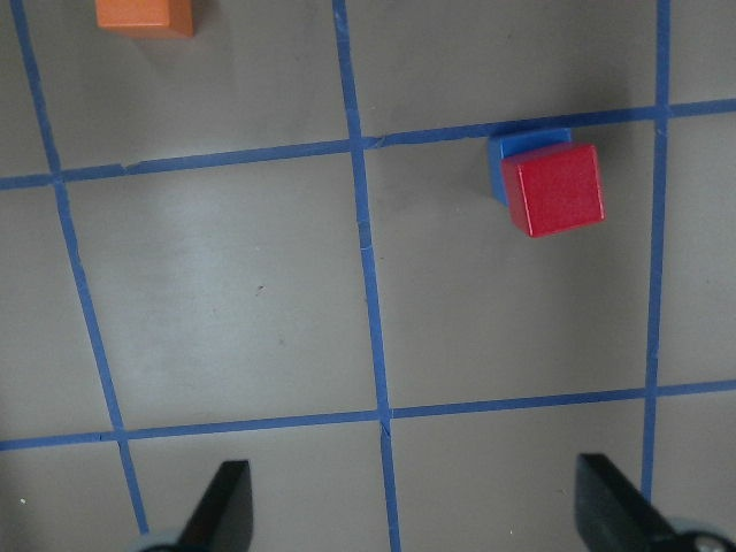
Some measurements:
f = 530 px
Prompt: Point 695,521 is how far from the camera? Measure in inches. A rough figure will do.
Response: 20

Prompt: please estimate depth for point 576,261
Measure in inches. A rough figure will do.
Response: 18

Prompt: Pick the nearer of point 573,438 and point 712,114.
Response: point 712,114

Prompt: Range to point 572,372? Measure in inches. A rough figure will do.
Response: 19

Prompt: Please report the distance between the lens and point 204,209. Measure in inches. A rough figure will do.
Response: 17

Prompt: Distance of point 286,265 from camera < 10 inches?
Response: Nope.

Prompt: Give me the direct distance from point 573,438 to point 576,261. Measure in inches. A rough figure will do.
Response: 7

